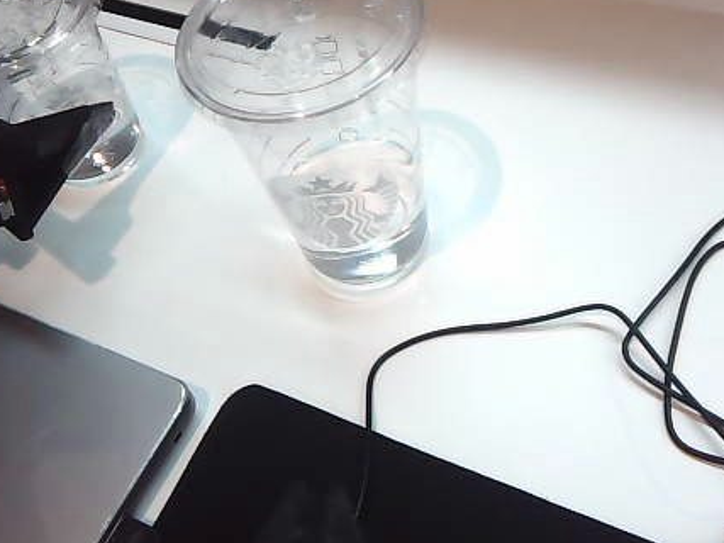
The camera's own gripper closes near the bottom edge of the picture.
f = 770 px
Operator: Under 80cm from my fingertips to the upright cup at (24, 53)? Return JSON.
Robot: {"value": true}
